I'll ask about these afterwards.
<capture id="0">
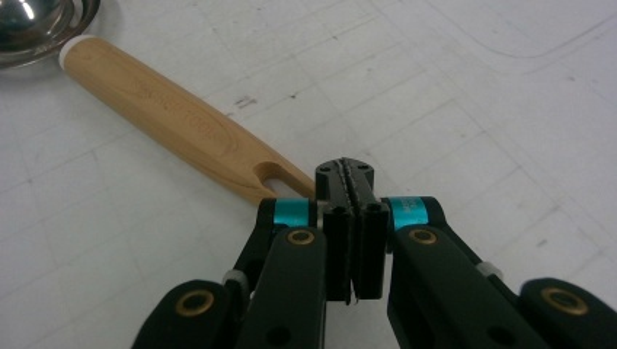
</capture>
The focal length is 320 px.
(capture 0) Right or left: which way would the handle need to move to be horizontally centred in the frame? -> Right
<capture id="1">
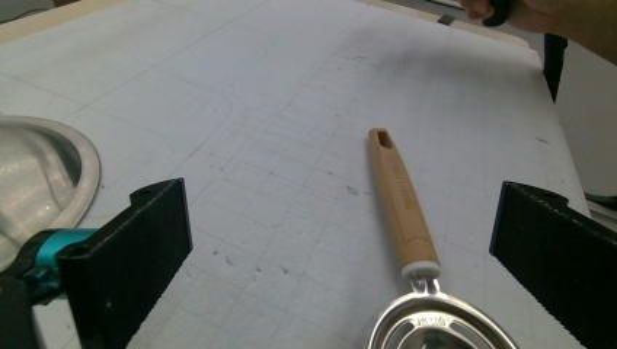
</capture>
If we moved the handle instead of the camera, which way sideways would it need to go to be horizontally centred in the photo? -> Left
